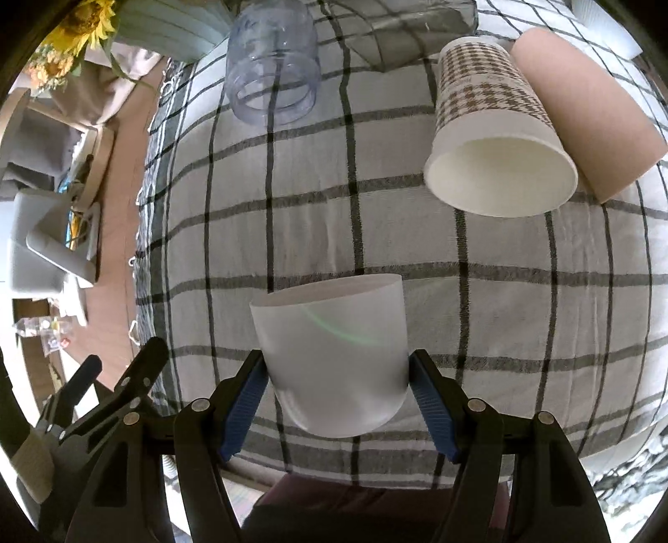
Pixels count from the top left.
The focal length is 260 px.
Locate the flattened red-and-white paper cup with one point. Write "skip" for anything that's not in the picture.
skip
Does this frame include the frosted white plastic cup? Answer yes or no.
yes
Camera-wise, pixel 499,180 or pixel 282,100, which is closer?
pixel 499,180
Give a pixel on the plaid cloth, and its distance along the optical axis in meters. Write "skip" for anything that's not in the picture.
501,301, 0.122 metres
